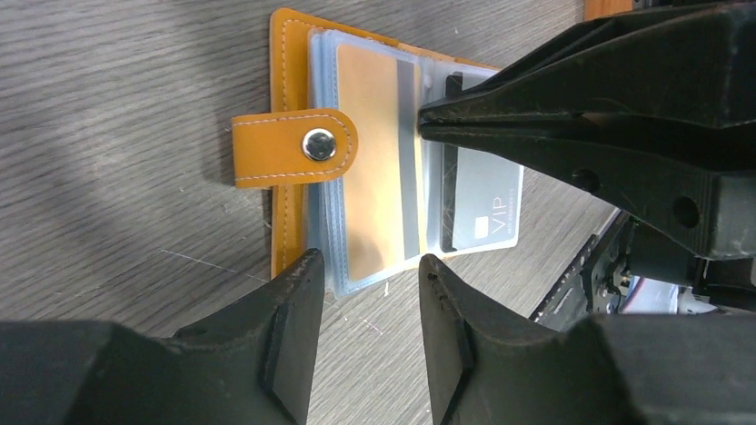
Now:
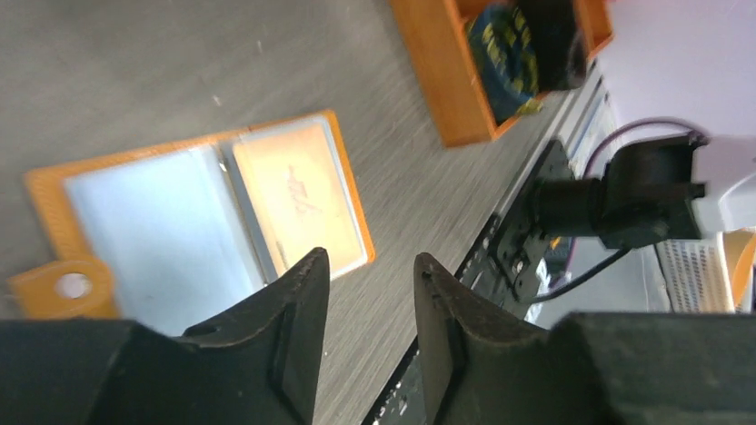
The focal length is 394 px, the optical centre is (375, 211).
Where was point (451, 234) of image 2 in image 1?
[563, 242]
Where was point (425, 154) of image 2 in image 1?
hidden
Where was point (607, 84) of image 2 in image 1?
hidden
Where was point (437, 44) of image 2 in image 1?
hidden
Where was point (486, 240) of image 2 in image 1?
[583, 257]
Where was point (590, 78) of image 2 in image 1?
hidden
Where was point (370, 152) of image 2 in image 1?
hidden
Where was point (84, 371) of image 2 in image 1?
on the gripper
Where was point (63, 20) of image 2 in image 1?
out of view
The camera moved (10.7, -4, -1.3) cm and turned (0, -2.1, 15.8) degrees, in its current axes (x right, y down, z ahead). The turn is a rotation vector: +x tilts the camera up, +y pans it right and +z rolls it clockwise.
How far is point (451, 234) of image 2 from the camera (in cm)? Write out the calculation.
Match in image 1: (563, 242)
Lens distortion: small
Without the rotation = (563, 242) rotated by (0, 2.1, -15.8) degrees = (582, 187)
Shift in x = 582 − 451 = 131 px
Pixels from centre = 582 − 375 = 207 px
Depth = (focal length × move right − pixels from centre × move ahead) ÷ shift = (394 × 10.7 − 207 × (-1.3)) ÷ 131 = (4215.8 − (-269.1)) ÷ 131 = 4484.9 ÷ 131 = 34.2 cm
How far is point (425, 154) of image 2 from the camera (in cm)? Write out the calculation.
Match in image 1: hidden, so can't triangulate
Depth by eye ≈ 31.8 cm
